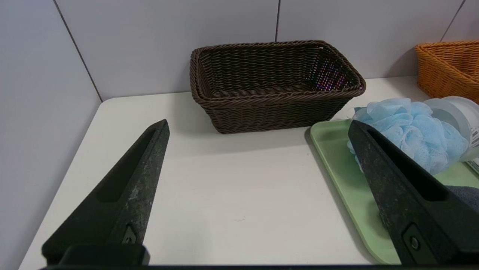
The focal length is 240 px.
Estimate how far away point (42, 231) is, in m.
0.329
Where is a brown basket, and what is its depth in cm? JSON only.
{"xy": [275, 84], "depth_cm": 56.8}
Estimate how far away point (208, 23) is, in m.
0.479
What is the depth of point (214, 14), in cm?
46.8
